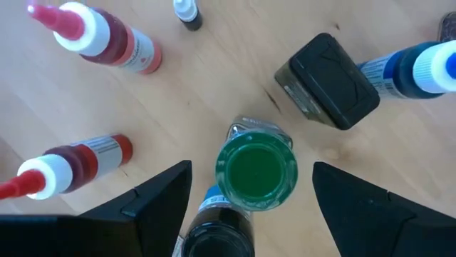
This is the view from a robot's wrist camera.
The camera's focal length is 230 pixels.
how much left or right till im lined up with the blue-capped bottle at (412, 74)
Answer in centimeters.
Something like 9.9 cm to the right.
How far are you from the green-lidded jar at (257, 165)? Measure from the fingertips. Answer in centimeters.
Roughly 1.4 cm.
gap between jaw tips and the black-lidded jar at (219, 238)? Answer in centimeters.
About 5.1 cm straight-line.
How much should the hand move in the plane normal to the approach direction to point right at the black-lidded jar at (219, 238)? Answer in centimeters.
Go 1.7 cm to the left and 4.8 cm down.
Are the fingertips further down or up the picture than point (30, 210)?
In the picture, the fingertips appear further up.
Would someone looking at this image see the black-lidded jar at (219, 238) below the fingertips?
Yes.
